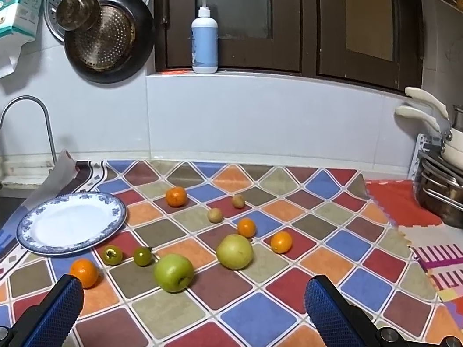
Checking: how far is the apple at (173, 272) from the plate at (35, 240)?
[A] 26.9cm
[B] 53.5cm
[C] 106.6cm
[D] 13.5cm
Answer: [A] 26.9cm
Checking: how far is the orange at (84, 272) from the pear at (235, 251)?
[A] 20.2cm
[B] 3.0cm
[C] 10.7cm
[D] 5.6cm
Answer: [A] 20.2cm
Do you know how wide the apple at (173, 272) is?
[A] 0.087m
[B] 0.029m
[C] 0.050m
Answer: [C] 0.050m
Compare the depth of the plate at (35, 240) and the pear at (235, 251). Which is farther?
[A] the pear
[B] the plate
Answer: [B] the plate
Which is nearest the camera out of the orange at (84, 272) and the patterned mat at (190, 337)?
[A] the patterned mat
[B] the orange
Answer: [A] the patterned mat
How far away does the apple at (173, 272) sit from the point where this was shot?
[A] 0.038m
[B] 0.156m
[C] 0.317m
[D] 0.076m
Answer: [C] 0.317m
